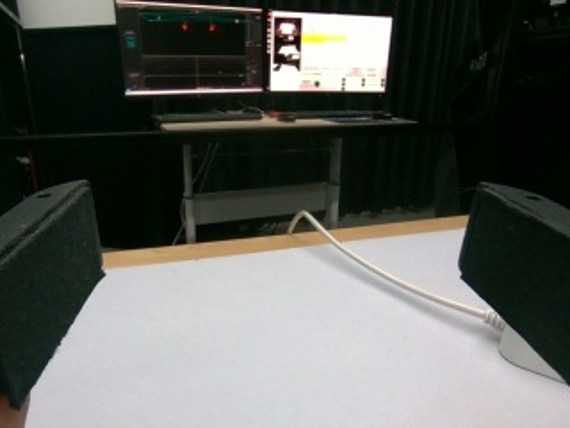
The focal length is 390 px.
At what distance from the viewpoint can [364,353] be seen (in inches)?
12.78

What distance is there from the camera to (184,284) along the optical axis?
429mm

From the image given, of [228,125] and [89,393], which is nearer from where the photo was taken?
[89,393]

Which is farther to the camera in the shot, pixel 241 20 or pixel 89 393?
pixel 241 20

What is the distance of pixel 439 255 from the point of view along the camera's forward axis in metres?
0.531

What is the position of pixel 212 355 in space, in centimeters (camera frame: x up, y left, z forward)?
(-11.7, 6.0, 31.4)

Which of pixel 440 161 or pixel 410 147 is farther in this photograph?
pixel 410 147

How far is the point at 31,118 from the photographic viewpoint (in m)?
1.850

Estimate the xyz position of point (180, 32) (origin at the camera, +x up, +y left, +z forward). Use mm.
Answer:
(784, 453, 1638)

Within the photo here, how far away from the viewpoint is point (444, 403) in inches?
10.90

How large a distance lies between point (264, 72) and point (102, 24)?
893mm

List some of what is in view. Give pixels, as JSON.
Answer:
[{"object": "cable", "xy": [390, 277]}]

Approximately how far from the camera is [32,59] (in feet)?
5.844

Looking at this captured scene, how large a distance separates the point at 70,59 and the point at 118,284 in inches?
73.04

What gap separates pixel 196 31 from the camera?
1667 mm

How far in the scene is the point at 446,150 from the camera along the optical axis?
1.720 m

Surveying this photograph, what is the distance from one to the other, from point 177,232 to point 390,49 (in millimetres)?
1512

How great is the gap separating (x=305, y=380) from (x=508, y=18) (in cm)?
165.1
